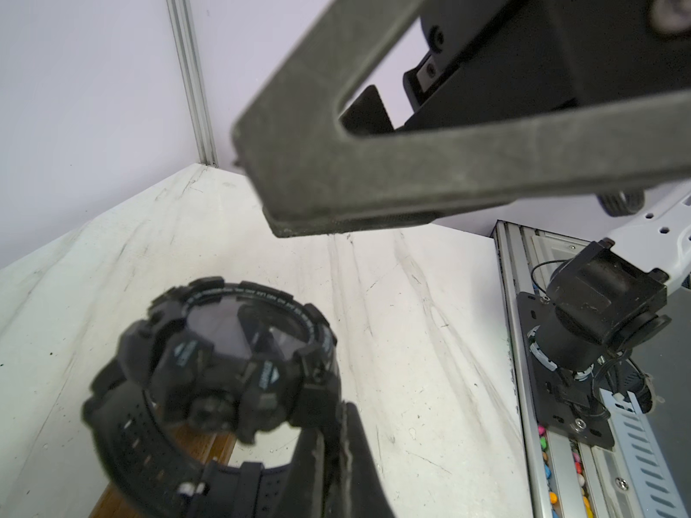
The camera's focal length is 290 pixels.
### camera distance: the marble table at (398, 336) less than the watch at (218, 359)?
No

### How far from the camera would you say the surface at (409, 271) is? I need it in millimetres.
493 mm

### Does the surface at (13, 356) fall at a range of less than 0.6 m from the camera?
Yes

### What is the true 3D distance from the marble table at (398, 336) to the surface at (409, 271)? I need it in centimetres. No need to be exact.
13 cm

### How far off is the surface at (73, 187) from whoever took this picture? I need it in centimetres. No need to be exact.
48 cm

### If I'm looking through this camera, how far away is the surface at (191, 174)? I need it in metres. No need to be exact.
0.67 m

